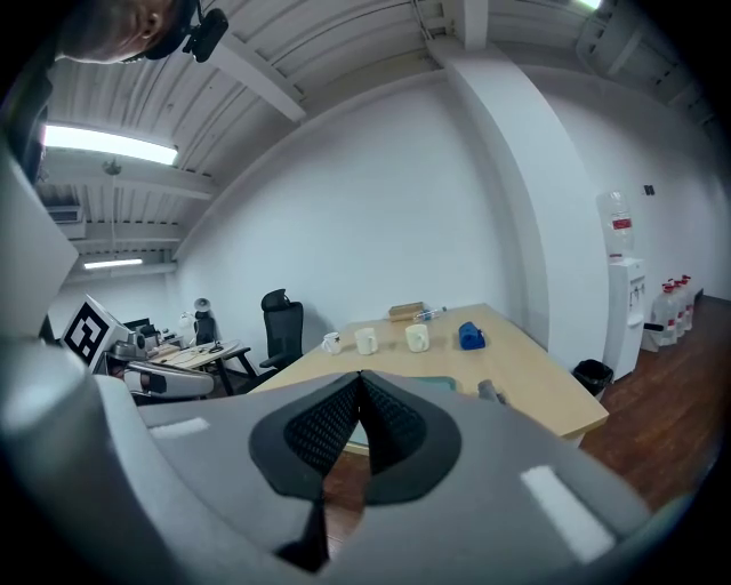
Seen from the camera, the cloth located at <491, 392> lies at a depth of 287 millimeters.
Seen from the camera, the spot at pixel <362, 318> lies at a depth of 1343 millimeters.
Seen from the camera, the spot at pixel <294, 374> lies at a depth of 646 millimeters.
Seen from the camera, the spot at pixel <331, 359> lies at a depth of 752 millimeters.
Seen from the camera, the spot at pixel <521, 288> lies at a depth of 926 millimeters.
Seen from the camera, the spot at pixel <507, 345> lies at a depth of 471 millimeters.
